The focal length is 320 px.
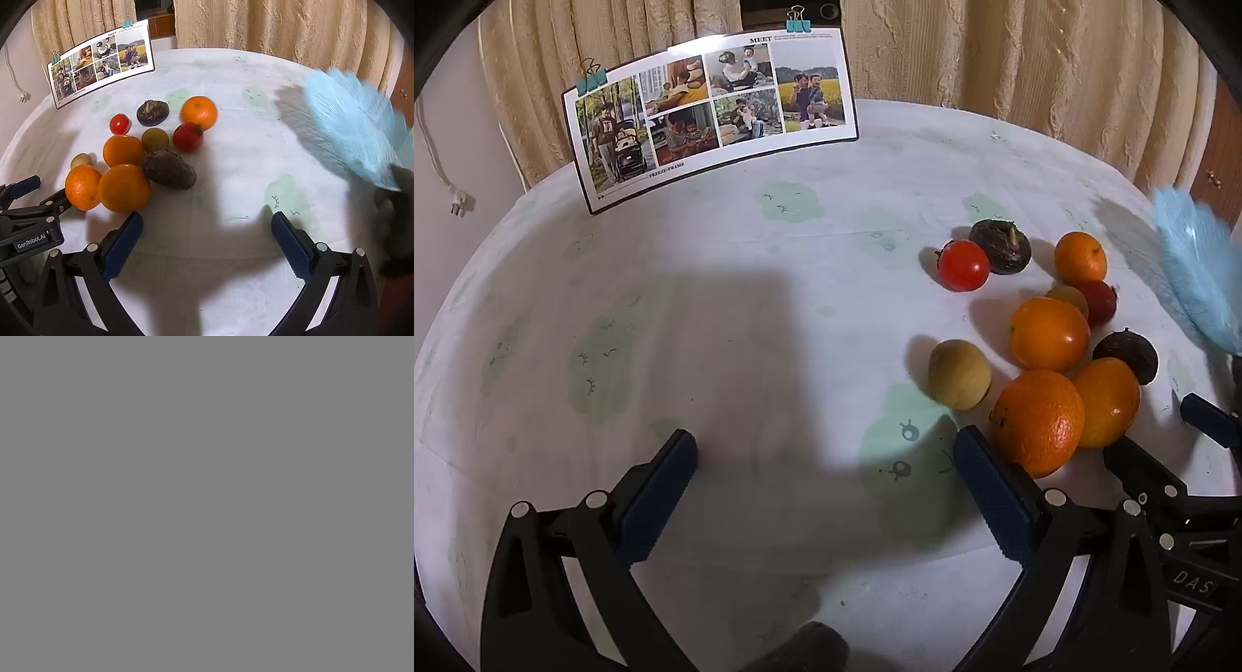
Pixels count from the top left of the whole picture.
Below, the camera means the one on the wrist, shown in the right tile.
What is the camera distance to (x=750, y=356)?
0.137 metres

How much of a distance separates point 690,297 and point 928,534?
157 millimetres

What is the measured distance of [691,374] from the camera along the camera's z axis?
5.19 inches

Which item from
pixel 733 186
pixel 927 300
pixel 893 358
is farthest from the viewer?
pixel 733 186

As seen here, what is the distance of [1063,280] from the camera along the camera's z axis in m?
0.165

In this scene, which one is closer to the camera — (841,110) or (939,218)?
(939,218)

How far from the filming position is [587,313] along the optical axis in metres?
0.157

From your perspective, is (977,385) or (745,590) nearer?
(745,590)

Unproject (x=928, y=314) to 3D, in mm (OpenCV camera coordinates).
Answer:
(50, -13, 149)

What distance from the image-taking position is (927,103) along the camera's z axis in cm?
46.9

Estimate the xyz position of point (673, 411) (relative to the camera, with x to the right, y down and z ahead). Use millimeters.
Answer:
(-64, 29, 122)

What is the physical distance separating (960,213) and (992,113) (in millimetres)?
525

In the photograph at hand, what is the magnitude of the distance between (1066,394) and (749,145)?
319 millimetres

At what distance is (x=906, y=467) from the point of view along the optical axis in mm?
107

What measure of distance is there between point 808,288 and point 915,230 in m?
0.085

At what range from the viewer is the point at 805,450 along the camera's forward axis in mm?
112

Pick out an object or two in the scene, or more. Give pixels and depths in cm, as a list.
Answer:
- red tomato (964, 266): 14.8 cm
- photo collage board (715, 114): 23.5 cm
- tablecloth (724, 310): 15.3 cm

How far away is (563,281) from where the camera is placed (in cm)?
17.8
